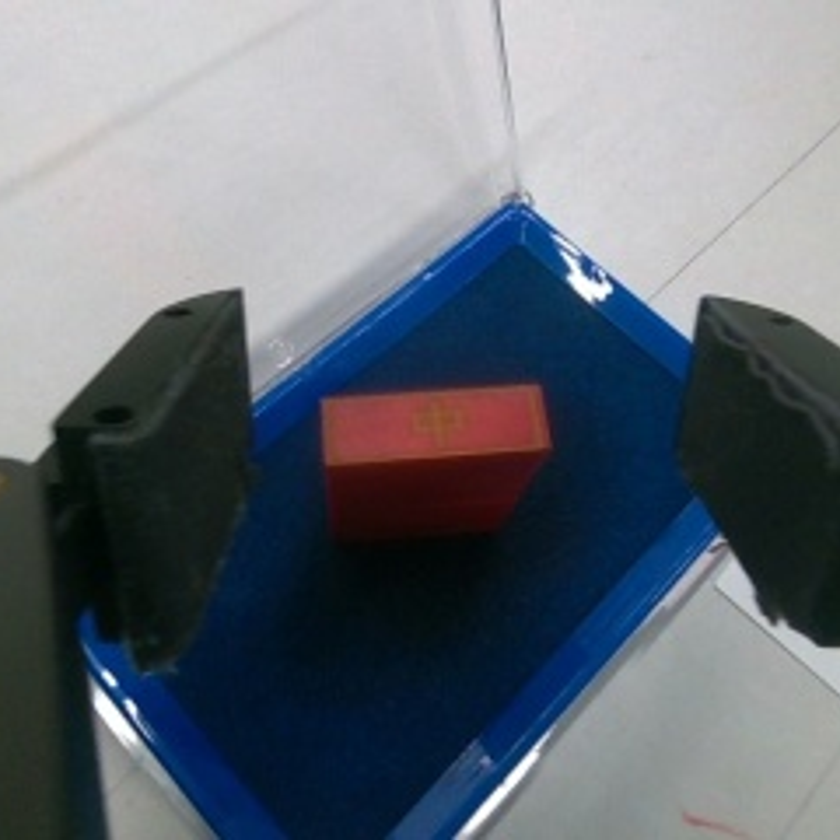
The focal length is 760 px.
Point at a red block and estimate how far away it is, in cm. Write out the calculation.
Position in the image: (435, 460)
Endpoints: (325, 470), (548, 453)
Span in pixels = sqrt((548 - 325)^2 + (470 - 453)^2) = 224 px
Physical span ≈ 3.0 cm
Depth = focal length * physical span / span in pixels = 760 * 3.0 / 224 = 10.2 cm
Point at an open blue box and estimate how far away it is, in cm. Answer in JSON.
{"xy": [537, 691], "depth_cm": 13.4}
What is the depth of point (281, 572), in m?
0.141
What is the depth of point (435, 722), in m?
0.131
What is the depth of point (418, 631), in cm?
13.8
